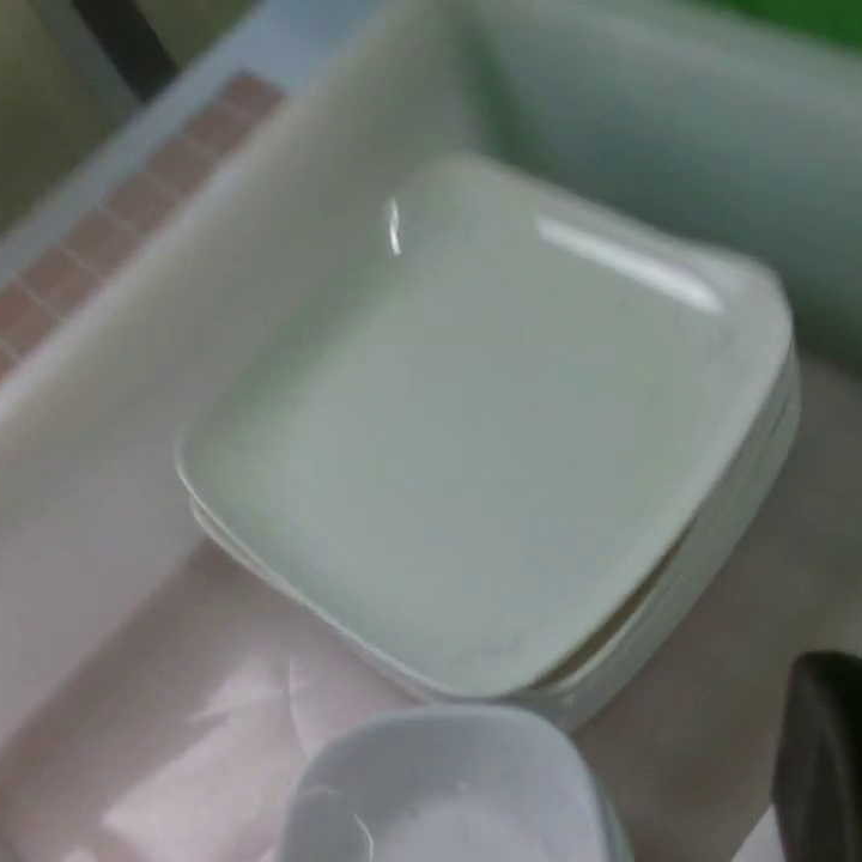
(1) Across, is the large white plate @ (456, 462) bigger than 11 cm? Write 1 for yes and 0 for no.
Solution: 1
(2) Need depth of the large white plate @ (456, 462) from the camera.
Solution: 51.2 cm.
